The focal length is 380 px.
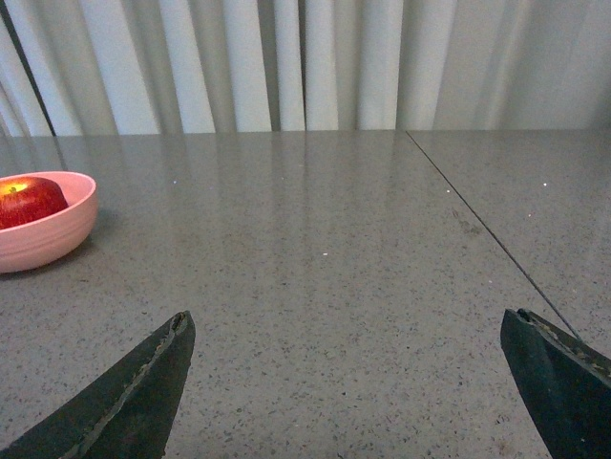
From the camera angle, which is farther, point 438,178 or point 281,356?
point 438,178

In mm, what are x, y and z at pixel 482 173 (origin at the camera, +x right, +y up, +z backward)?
(249, 85, -534)

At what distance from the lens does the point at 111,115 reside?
721 millimetres

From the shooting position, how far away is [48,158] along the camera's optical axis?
0.612m

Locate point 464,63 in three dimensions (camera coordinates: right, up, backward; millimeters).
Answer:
(290, 311, -690)

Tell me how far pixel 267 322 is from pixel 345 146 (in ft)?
1.411

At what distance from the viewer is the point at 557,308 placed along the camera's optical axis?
0.292m

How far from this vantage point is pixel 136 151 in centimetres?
63.2

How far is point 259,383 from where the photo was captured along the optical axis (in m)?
0.235

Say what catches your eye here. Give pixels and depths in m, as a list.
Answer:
- bowl [43,234]: 0.310 m

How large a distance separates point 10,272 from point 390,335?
317 mm

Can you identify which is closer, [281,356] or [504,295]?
[281,356]

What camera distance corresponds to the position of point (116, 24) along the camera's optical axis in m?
0.623

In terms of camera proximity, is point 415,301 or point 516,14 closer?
point 415,301

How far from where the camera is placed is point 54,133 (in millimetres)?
731

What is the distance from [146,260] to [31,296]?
9.3cm

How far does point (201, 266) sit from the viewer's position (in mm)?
345

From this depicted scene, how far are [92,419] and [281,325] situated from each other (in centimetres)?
21.9
